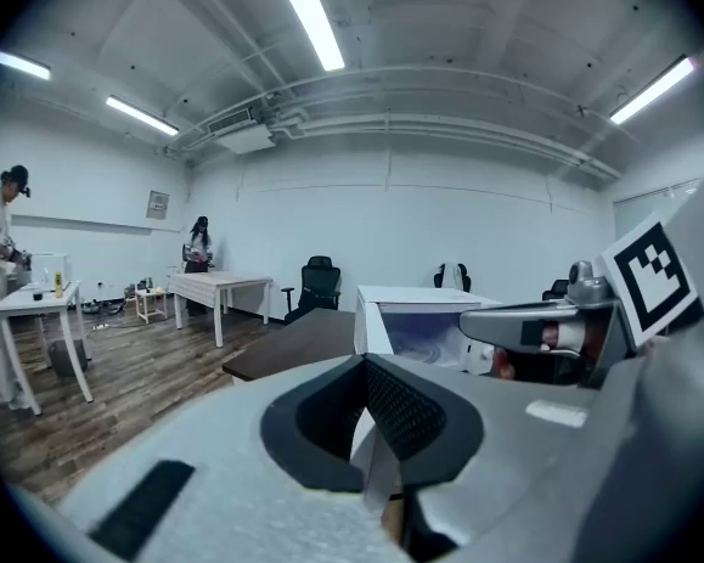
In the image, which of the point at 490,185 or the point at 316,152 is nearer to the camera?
the point at 490,185

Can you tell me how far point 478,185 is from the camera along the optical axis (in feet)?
6.374

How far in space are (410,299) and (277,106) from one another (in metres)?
3.055

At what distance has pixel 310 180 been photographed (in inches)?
96.18

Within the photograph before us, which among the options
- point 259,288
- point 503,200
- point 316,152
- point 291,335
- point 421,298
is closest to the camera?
point 421,298

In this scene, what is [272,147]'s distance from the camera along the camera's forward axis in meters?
2.547

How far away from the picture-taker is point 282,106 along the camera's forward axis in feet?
5.995

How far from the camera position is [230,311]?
295.7 centimetres

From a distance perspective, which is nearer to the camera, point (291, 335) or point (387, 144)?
point (291, 335)

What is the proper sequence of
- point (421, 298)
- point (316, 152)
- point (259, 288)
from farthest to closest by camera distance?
point (259, 288)
point (316, 152)
point (421, 298)

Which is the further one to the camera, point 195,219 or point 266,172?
point 195,219

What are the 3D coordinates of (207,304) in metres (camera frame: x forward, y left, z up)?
(1.788, 1.641, -0.285)

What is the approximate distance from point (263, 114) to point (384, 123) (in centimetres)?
174.0

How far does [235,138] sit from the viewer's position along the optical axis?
2028 millimetres

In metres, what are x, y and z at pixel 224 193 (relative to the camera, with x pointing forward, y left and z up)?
(2.841, 2.423, 1.611)

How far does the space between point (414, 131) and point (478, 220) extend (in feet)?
4.534

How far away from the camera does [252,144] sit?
224.2 cm

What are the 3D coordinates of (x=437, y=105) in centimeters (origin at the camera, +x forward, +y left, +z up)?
(161.3, -108.5, 224.5)

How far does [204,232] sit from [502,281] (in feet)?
14.730

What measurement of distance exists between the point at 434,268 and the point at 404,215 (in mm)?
773

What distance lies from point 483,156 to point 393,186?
4.599 feet

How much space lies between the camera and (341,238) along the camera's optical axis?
2414 millimetres

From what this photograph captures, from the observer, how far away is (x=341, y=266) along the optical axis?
2.448 metres
